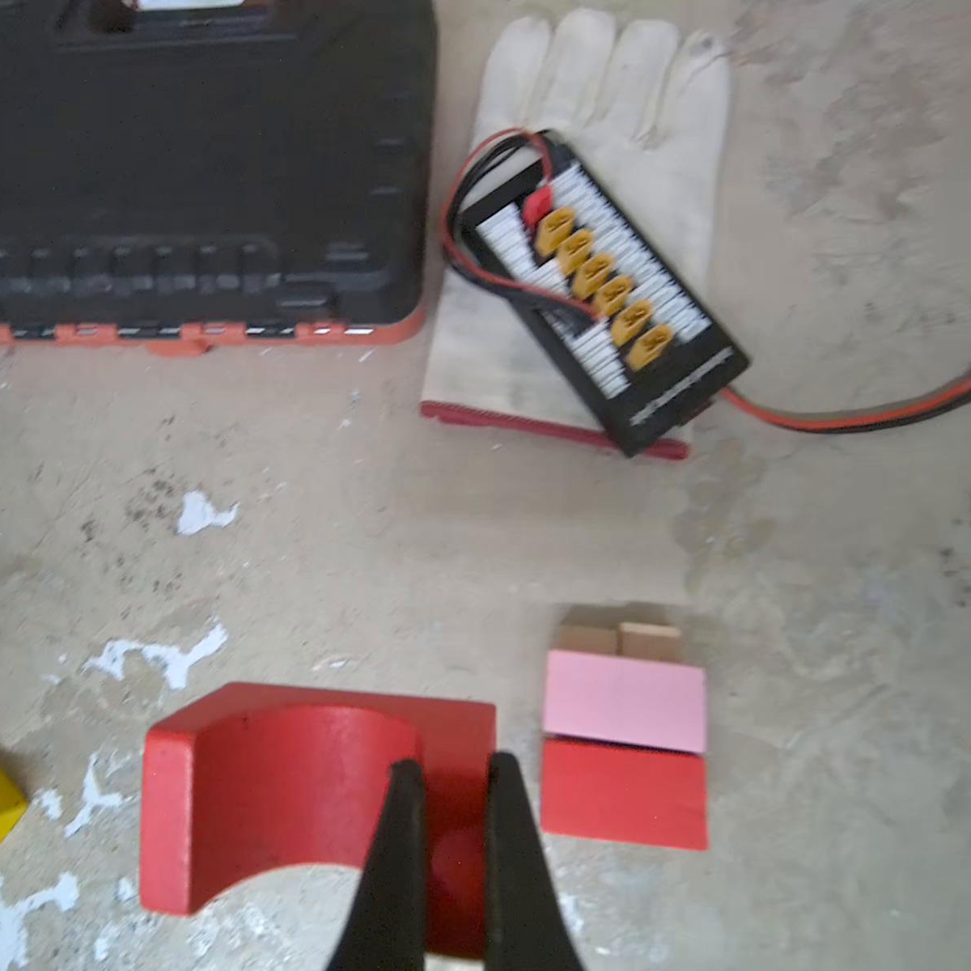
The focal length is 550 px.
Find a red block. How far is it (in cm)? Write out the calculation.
Pixel: (617, 794)
Edge pixels: (541, 785), (705, 804)
Apparent size = √((705 − 541)² + (804 − 785)²) = 165 px
Physical size ≈ 5.9 cm
Distance = focal length × physical size / apparent size = 550 × 5.9 / 165 = 19.7 cm
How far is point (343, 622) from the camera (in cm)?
25.7
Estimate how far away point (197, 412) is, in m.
0.293
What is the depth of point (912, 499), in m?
0.249
